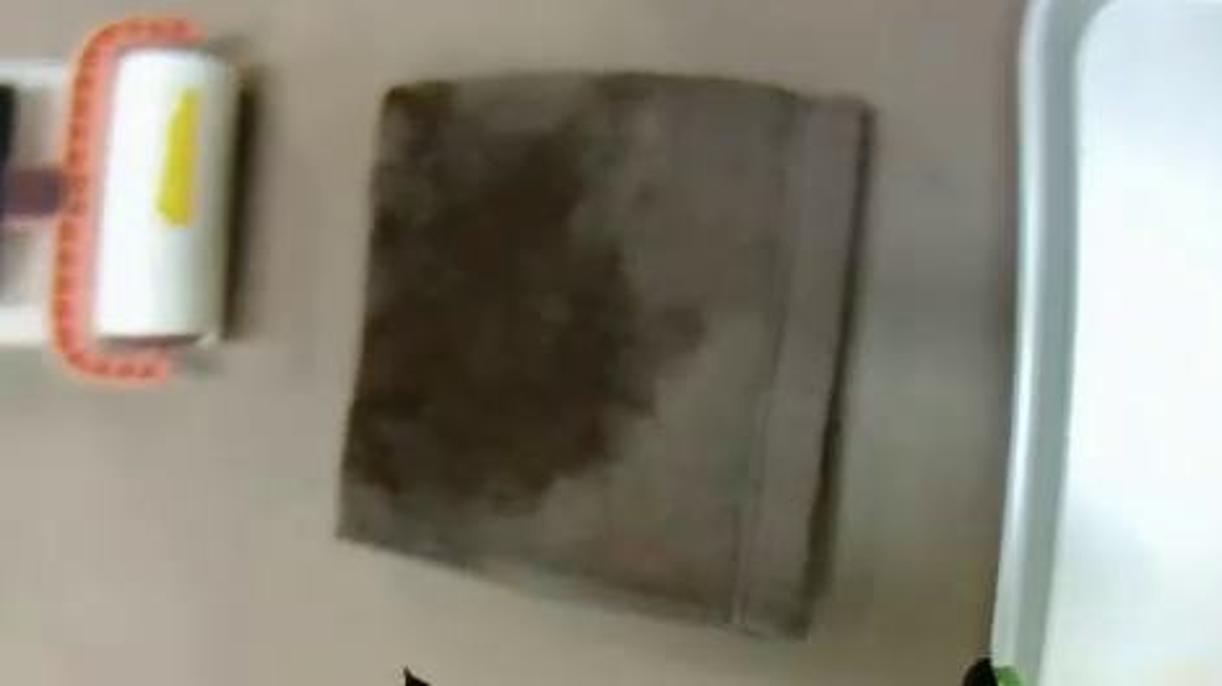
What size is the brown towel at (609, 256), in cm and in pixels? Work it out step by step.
Physical size ≈ 15.7 cm
Edges: (572, 578), (630, 77)
Apparent size = sqrt((630 - 572)^2 + (578 - 77)^2) = 504 px
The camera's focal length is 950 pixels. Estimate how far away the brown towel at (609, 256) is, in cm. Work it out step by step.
Depth = focal length * physical size / apparent size = 950 * 15.7 / 504 = 29.6 cm
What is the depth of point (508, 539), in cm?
30.3
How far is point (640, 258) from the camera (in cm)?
28.4
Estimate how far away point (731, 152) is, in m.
0.271
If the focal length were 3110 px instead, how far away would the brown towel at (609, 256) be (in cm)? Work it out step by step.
Depth = focal length * physical size / apparent size = 3110 * 15.7 / 504 = 96.9 cm
